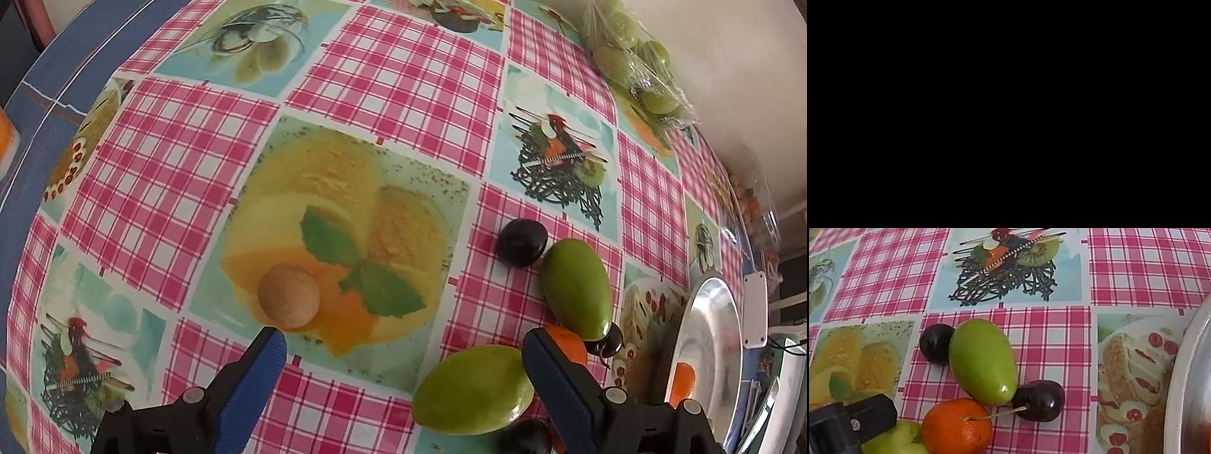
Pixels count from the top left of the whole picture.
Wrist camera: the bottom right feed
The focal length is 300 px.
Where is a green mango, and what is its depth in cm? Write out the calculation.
Position in the image: (983, 361)
Endpoints: (953, 374), (1014, 352)
Size in pixels = √((1014 − 953)² + (374 − 352)²) = 65 px
Actual size ≈ 3.5 cm
Distance = focal length × actual size / size in pixels = 300 × 3.5 / 65 = 16.2 cm
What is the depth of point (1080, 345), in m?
0.175
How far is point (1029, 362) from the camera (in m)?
0.181
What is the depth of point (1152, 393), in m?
0.152
